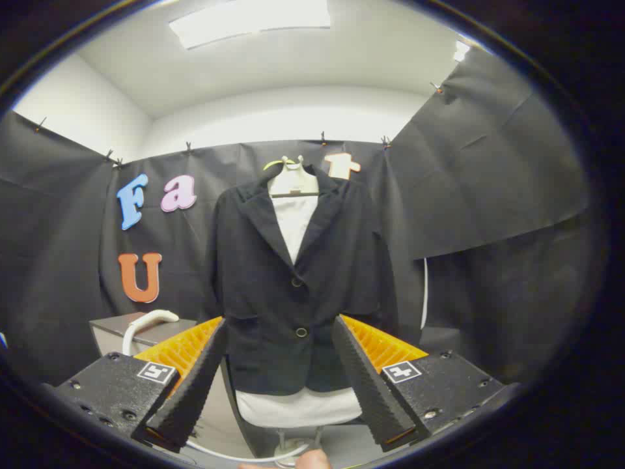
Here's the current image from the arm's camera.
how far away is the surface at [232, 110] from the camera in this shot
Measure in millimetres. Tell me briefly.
The range from the camera to the surface at [232, 110] is 1252 millimetres.

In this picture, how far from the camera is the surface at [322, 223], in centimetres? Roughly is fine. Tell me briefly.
The z-distance from the camera to the surface at [322, 223] is 48 centimetres.

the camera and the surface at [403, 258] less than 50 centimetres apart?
no

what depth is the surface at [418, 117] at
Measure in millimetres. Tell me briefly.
Measured from the camera, the surface at [418, 117] is 753 millimetres away.

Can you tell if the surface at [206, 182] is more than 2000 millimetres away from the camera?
no

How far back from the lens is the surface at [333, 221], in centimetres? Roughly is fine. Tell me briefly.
Looking through the camera, the surface at [333, 221] is about 49 centimetres away.

